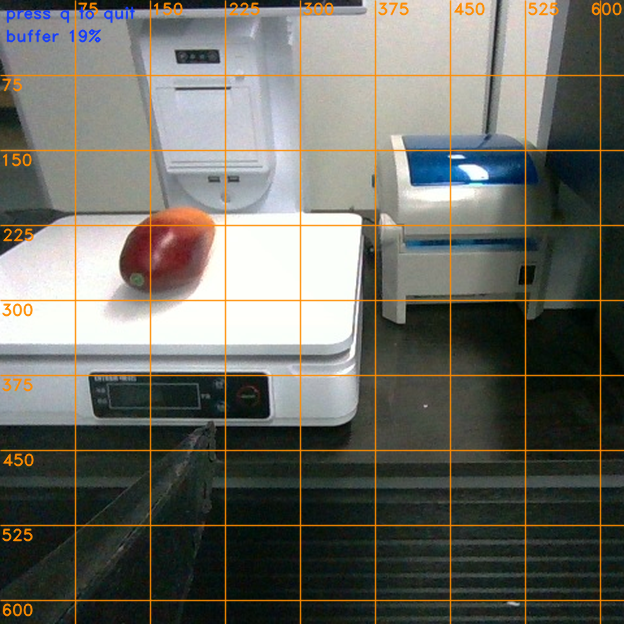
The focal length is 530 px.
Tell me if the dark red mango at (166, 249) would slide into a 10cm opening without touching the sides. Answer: Yes
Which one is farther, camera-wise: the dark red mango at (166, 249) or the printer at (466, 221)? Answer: The printer
